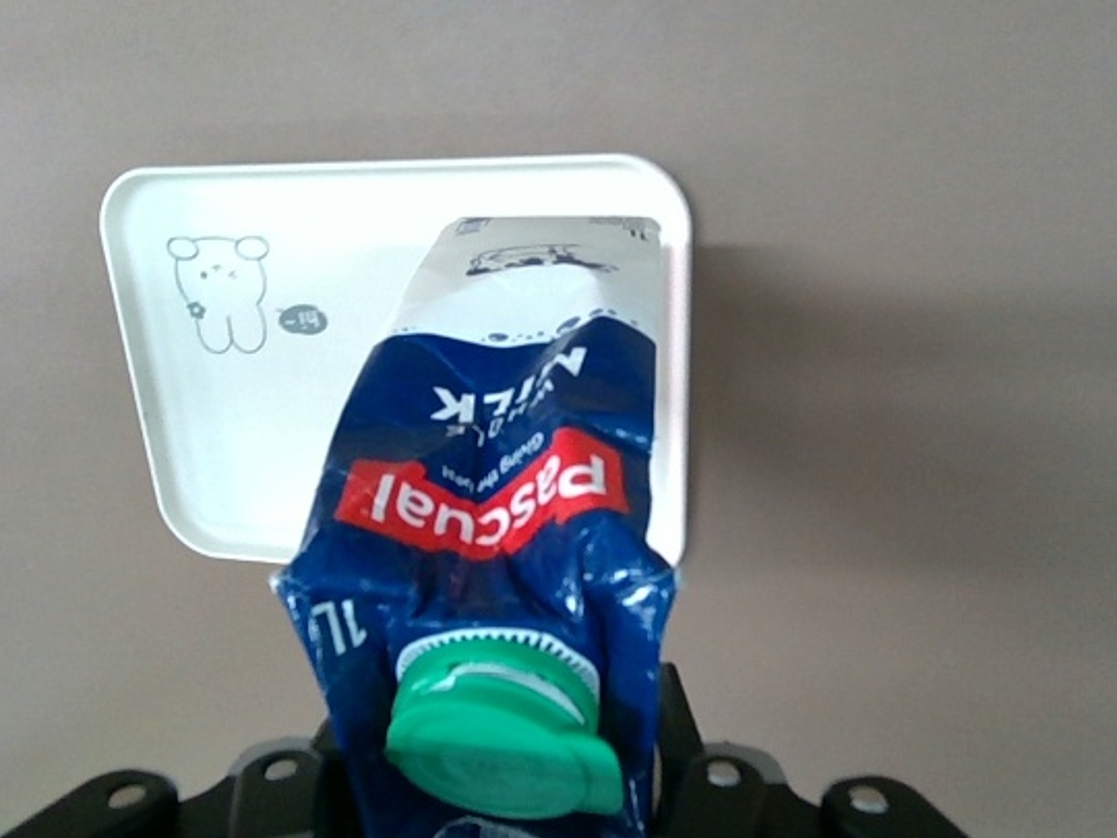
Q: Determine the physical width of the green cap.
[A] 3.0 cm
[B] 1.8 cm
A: [A] 3.0 cm
